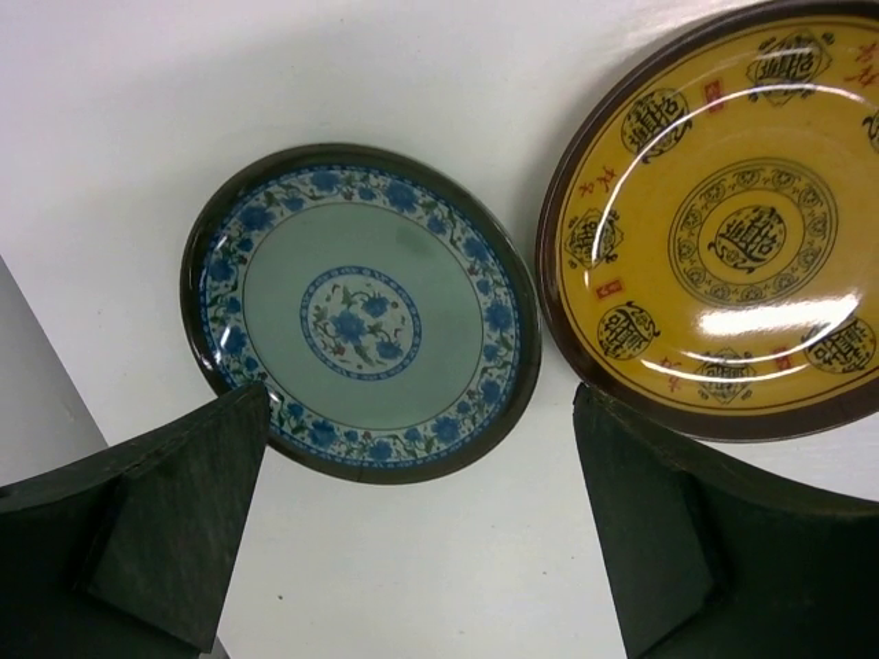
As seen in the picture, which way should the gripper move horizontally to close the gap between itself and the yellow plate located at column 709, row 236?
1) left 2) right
2) right

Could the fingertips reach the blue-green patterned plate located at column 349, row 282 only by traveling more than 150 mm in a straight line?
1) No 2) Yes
1) No

